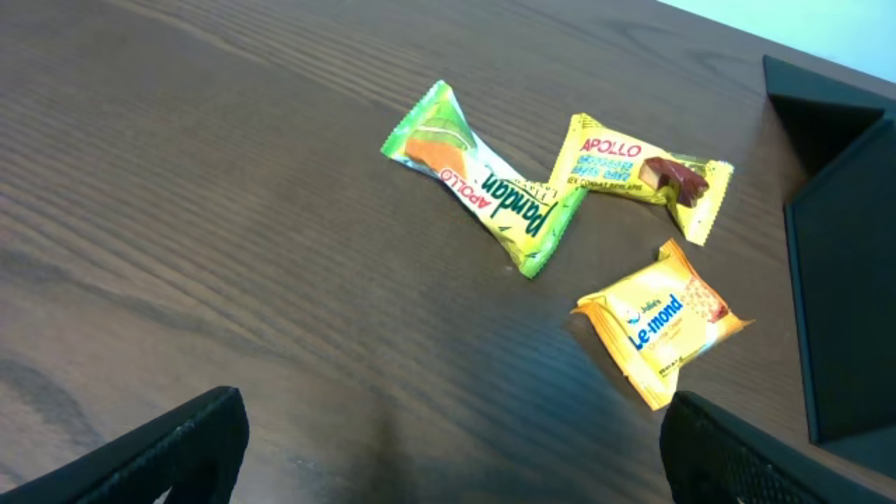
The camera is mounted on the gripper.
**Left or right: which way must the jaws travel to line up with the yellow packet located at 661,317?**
right

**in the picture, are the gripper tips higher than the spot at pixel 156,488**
yes

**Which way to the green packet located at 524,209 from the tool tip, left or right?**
right

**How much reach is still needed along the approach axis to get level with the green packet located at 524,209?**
155 millimetres

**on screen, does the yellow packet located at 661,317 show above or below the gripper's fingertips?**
above

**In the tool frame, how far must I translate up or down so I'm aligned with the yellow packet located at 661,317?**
down by 52 millimetres

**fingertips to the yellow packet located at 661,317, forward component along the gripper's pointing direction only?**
112 millimetres

